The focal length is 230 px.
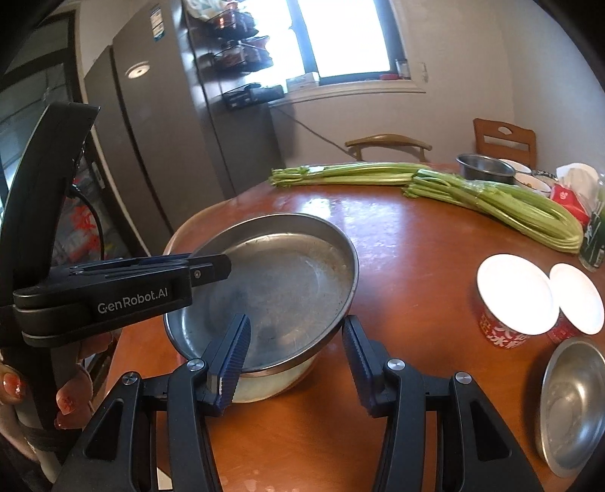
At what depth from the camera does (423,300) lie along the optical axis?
240mm

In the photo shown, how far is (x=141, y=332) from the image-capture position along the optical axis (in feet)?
0.931

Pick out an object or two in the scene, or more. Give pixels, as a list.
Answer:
- small steel plate (570,405)

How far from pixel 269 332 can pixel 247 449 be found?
12.5 centimetres

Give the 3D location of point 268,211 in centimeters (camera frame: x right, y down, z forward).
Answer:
(-6.7, -10.3, 50.6)

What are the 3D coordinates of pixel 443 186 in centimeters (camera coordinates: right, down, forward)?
(29.1, -14.4, 38.7)

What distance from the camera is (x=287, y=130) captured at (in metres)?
1.296

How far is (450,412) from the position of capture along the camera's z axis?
5.2cm

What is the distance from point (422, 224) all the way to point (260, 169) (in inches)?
39.80

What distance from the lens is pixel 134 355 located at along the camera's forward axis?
25.0 centimetres

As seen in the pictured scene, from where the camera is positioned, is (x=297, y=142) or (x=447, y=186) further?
(x=297, y=142)

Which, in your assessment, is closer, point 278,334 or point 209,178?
point 278,334

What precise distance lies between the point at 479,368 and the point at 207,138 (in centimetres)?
101.1

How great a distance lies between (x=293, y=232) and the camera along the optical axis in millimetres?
193

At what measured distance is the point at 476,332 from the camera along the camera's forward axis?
18.6 cm

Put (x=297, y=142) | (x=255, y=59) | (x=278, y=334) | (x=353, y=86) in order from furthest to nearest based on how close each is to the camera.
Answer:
1. (x=297, y=142)
2. (x=353, y=86)
3. (x=255, y=59)
4. (x=278, y=334)

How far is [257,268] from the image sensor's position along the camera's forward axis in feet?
0.597

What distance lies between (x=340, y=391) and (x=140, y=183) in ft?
4.469
